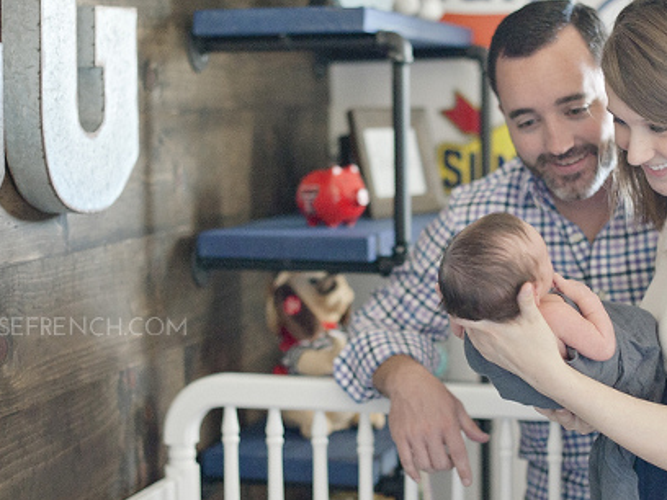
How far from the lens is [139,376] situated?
1663mm

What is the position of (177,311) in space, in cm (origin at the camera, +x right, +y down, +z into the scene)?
(-26, 10, 177)

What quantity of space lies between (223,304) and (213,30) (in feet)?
1.64

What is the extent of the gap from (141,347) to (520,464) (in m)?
1.03

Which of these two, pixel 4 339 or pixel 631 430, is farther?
pixel 4 339

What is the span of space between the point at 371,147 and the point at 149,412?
73 cm

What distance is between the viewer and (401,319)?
5.29 ft

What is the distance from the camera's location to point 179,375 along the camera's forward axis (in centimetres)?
179

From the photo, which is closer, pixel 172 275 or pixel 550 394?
pixel 550 394

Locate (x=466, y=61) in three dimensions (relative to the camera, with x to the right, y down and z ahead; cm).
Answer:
(30, -42, 234)

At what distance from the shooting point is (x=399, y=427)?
55.2 inches

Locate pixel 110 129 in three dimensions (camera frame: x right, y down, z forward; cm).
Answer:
(-30, -16, 143)

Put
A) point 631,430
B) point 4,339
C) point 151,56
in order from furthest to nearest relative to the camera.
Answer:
point 151,56, point 4,339, point 631,430

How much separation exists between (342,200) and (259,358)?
407mm

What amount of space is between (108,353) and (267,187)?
0.64 m

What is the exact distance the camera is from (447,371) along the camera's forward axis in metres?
2.35

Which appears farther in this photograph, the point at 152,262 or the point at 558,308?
the point at 152,262

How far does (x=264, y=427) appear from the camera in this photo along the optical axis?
76.9 inches

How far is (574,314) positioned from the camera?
1127mm

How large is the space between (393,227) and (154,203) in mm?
441

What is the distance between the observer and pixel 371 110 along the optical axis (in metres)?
2.18

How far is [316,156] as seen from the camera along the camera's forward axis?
7.69 ft

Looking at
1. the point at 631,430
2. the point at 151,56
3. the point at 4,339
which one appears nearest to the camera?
the point at 631,430
